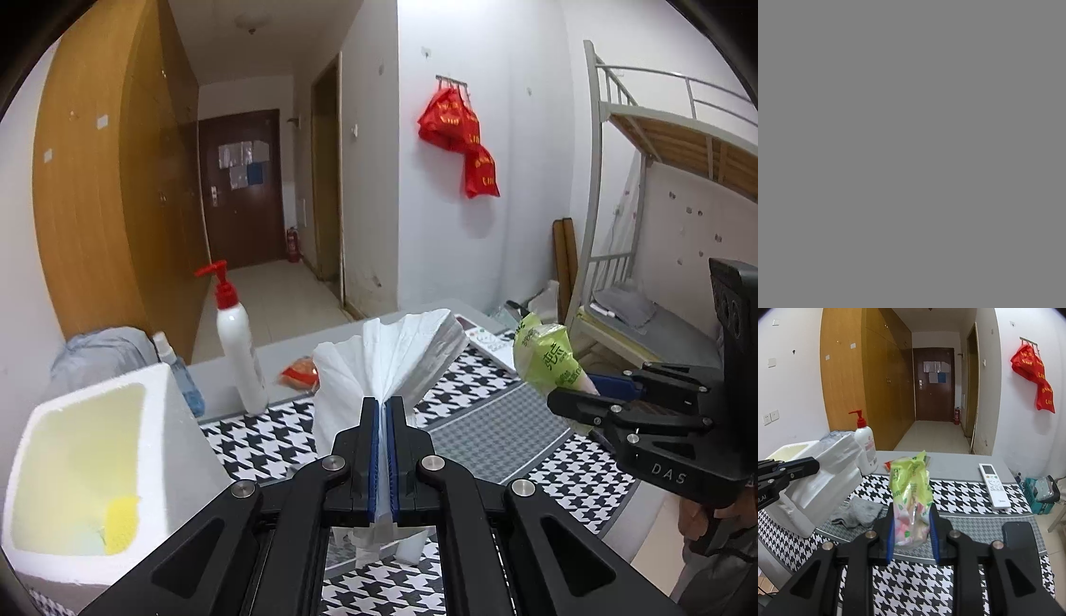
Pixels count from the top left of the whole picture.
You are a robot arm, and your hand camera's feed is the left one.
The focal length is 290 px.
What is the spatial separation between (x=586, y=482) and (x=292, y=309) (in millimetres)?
2362

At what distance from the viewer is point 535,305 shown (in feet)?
5.974

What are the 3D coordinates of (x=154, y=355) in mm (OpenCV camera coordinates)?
(-1080, 121, 1079)

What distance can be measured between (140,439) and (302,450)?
0.699 ft

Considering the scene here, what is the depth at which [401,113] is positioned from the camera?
1.064m

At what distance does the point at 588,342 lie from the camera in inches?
61.68

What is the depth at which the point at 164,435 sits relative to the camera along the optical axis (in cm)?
12.6

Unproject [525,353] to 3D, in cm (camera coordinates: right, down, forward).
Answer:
(9.1, 1.5, 16.8)

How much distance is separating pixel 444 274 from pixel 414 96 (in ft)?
3.213

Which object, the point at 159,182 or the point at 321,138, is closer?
the point at 159,182

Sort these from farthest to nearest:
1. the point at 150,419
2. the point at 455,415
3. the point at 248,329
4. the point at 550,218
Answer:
the point at 550,218
the point at 455,415
the point at 248,329
the point at 150,419

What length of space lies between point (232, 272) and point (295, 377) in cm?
356.4

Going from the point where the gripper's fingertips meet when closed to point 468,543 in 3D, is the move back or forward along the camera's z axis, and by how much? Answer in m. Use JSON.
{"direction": "back", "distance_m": 0.085}

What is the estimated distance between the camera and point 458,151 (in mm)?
1214

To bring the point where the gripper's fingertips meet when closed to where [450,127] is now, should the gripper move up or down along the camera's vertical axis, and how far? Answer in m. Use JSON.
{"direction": "up", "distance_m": 0.949}

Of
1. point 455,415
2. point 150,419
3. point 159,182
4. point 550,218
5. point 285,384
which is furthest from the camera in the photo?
point 550,218

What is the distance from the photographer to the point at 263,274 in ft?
10.440

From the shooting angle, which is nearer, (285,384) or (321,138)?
(285,384)

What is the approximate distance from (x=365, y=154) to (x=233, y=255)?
2633 millimetres

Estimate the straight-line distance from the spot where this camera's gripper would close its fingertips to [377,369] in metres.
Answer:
0.018

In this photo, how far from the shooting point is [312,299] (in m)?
2.550

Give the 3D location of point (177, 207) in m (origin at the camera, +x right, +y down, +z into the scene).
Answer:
(-1.630, -0.978, 1.761)

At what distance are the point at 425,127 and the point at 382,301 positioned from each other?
100.0 cm

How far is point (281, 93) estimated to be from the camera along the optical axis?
8.587 ft

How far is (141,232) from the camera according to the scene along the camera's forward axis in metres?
1.050

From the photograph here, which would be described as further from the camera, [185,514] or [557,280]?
[557,280]

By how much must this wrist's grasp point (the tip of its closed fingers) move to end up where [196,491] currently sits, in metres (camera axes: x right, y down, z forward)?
(-0.119, 0.069, 0.009)
